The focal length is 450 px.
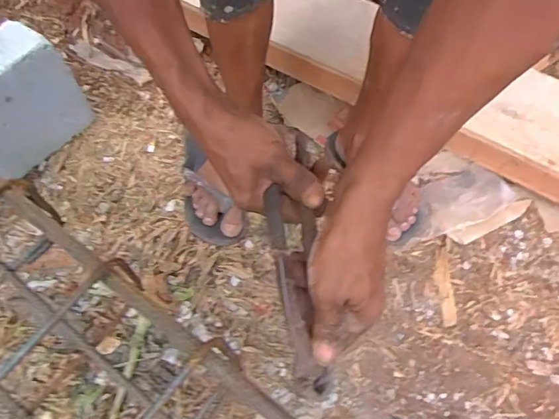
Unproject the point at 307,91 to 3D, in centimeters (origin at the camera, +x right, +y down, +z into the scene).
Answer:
(5.4, -22.6, 85.2)

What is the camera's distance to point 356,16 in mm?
820

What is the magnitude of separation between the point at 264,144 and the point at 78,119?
1.940ft

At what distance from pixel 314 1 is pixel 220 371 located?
70.6 cm

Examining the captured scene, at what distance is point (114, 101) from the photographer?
874 mm

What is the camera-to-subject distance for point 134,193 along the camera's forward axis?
2.560 feet

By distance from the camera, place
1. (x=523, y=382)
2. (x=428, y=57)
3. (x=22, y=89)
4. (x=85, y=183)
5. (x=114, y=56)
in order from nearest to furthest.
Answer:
(x=428, y=57) < (x=523, y=382) < (x=22, y=89) < (x=85, y=183) < (x=114, y=56)

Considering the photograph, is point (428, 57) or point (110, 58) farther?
point (110, 58)

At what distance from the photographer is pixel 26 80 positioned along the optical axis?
2.243ft

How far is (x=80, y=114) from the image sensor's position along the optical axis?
0.805 m

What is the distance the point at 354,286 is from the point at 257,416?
370 mm

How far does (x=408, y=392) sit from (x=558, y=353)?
0.748 feet

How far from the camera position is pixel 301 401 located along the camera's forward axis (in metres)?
0.605

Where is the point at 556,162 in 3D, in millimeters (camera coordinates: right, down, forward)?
(426, -73, 685)

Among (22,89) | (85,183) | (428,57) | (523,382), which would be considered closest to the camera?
(428,57)

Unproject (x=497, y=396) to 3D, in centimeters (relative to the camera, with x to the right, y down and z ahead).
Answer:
(29.8, 25.6, 61.1)

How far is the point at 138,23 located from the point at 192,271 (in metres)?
0.450

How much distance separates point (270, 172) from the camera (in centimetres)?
34.9

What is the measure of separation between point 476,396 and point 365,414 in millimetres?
156

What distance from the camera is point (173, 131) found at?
2.732 feet

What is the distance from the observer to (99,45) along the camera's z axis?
93.6 cm

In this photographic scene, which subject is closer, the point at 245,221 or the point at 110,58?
the point at 245,221

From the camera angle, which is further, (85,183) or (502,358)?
(85,183)
